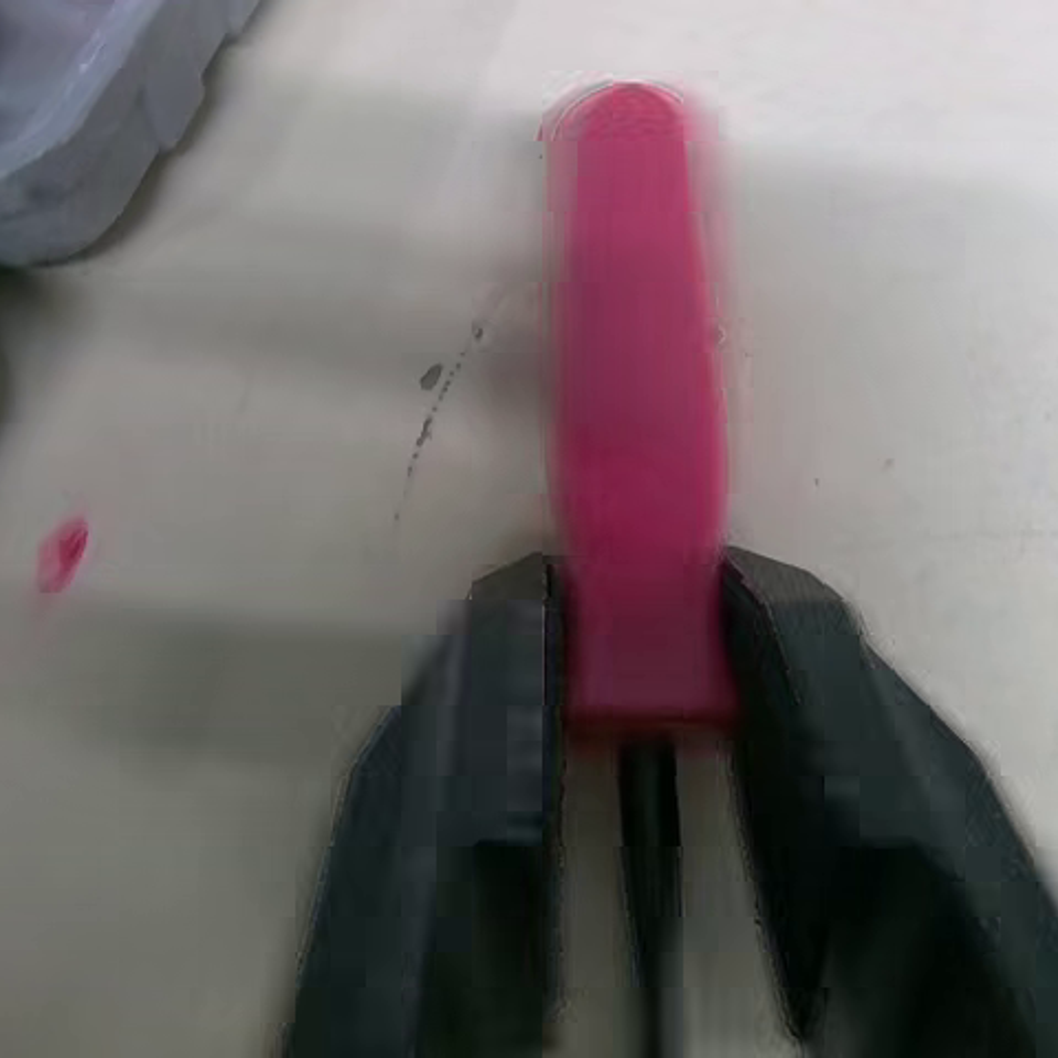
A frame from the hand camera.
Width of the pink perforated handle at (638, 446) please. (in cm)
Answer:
2 cm
